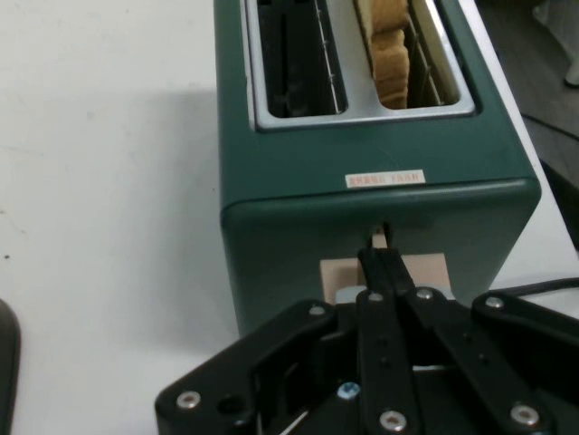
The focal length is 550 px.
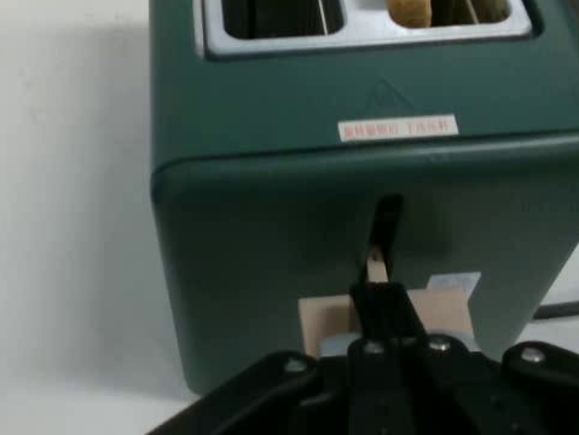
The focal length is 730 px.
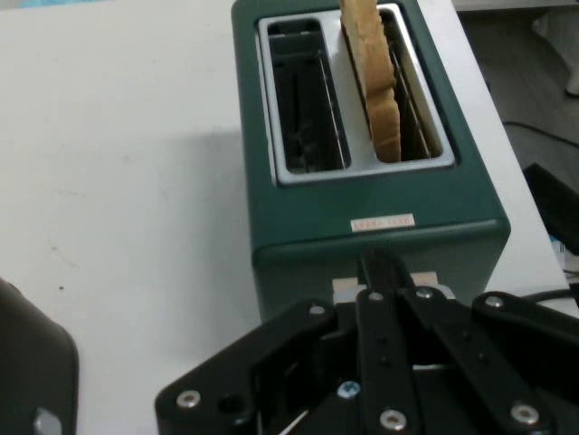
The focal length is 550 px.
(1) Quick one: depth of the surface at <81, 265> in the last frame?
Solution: Around 0.448 m.
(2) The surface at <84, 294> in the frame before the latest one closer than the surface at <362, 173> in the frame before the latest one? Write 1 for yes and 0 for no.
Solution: 0
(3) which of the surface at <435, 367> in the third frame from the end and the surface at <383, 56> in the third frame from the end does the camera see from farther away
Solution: The surface at <383, 56> in the third frame from the end is farther.
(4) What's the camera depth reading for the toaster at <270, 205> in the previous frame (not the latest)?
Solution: The camera is 0.190 m from the toaster at <270, 205> in the previous frame (not the latest).
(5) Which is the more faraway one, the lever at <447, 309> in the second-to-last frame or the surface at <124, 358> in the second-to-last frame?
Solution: The farther one is the surface at <124, 358> in the second-to-last frame.
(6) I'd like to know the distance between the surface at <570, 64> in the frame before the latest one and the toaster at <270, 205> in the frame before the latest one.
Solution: It's about 0.091 m.
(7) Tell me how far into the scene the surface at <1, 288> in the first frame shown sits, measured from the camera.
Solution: It's 0.366 m away.
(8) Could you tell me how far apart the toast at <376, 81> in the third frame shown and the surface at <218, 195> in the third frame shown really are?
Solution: Somewhere around 0.239 m.
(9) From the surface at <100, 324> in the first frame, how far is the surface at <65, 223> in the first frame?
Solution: Estimated: 0.087 m.
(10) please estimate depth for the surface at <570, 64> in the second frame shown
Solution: Looks like 0.206 m.
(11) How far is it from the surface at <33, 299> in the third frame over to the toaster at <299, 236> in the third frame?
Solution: Best guess: 0.272 m.
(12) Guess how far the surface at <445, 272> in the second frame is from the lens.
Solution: Maybe 0.231 m.
